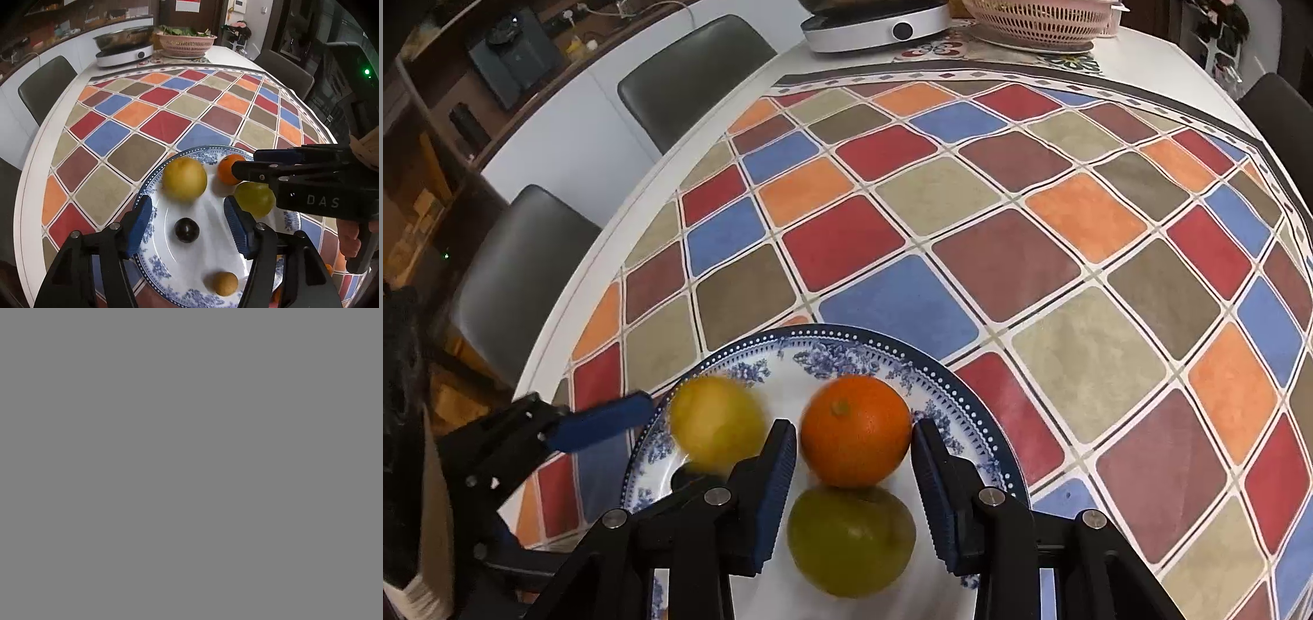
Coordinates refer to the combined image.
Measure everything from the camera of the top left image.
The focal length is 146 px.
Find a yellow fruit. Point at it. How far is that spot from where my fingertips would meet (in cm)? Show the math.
Where the fingertips would meet: at (187, 198), depth ~ 13.1 cm
Yellow fruit: at (184, 179), depth ~ 14.6 cm
Ahead = object depth - fingertip depth = 14.6 - 13.1 = 1.5 cm
Right of the fingertips ~ -0.3 cm
Down from the fingertips ~ -1.6 cm
Distance = sqrt(ahead**2 + right**2 + down**2) = sqrt(1.5**2 + (-0.3)**2 + (-1.6)**2) = 2.2 cm
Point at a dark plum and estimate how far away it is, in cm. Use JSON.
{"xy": [186, 230], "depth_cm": 13.0}
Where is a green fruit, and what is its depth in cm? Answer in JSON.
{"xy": [255, 198], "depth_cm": 13.2}
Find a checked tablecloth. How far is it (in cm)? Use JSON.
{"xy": [152, 123], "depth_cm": 24.4}
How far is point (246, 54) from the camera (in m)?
1.424
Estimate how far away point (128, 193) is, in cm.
17.1
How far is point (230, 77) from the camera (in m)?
0.395
